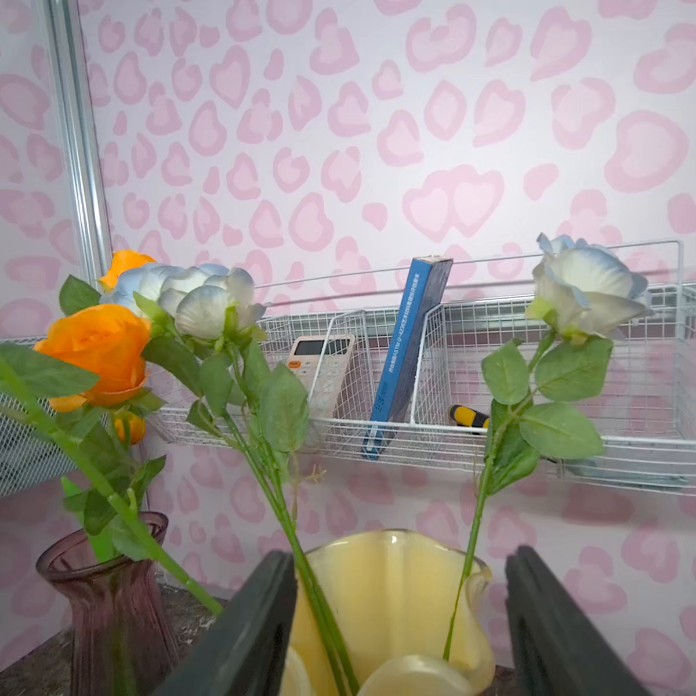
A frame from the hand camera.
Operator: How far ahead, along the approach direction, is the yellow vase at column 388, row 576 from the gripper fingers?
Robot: 129 mm
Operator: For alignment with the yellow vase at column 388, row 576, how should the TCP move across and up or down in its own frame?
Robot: 5 mm left and 186 mm down
